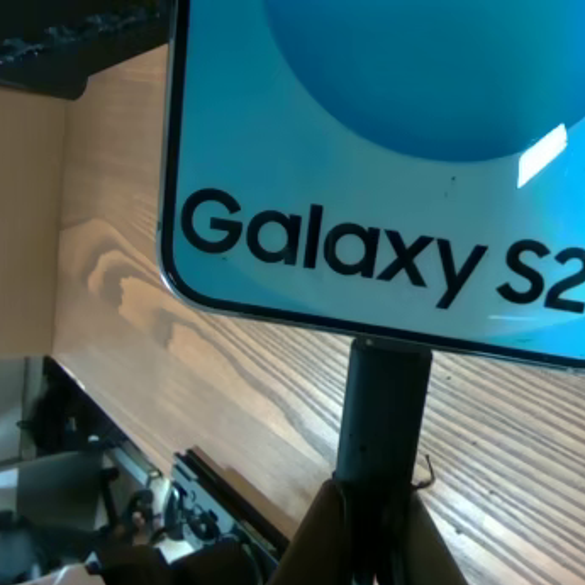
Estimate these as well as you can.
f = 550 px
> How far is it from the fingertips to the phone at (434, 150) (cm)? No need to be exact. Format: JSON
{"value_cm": 6}
